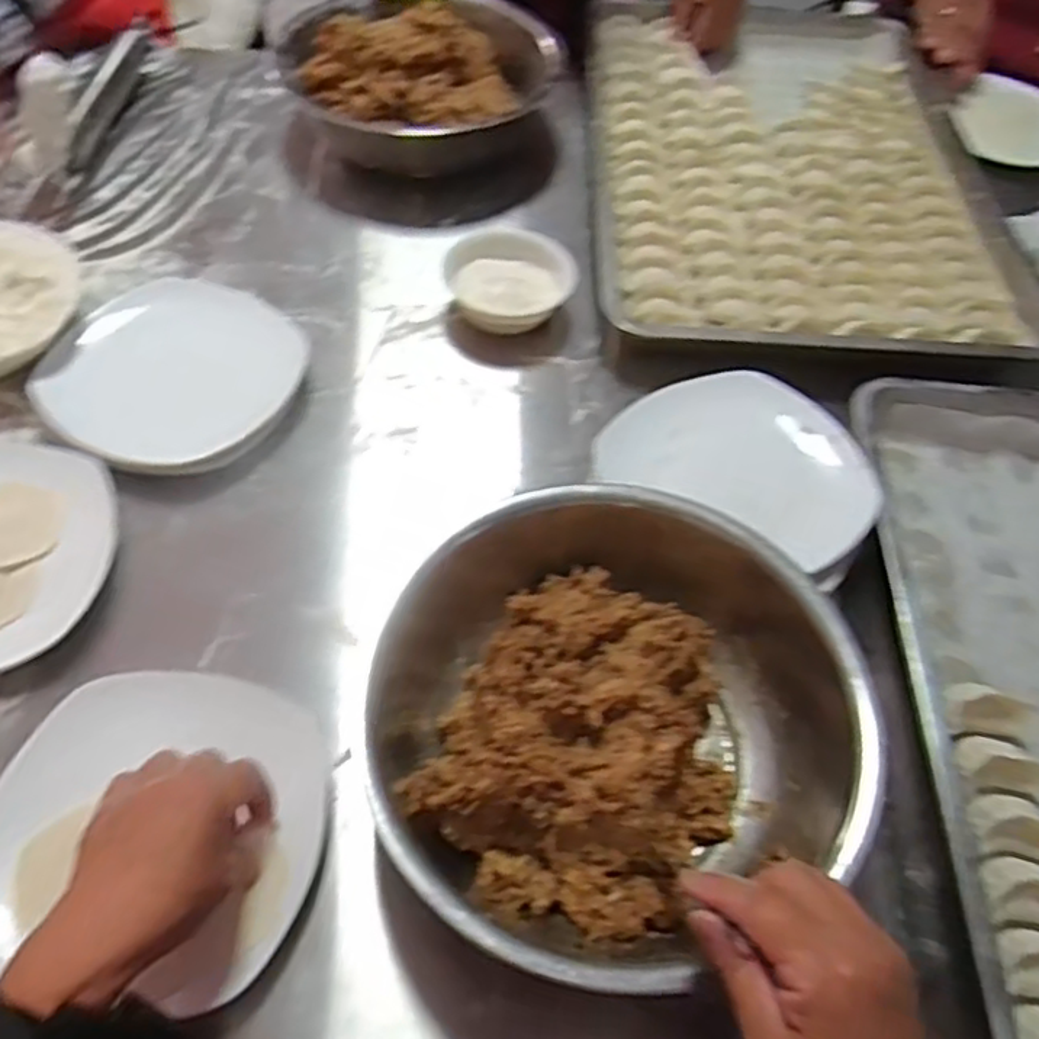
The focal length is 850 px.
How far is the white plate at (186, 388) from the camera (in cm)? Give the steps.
Edge pixels: (30, 376), (305, 376)
Real size ≈ 21.2 cm
Size in pixels = 305 - 30 = 275 px
Distance from the camera = focal length * real size / size in pixels = 850 * 21.2 / 275 = 65.5 cm
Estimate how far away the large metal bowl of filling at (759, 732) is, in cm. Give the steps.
Edge pixels: (365, 745), (887, 745)
Real size ≈ 30.6 cm
Size in pixels = 887 - 365 = 522 px
Distance from the camera = focal length * real size / size in pixels = 850 * 30.6 / 522 = 49.8 cm
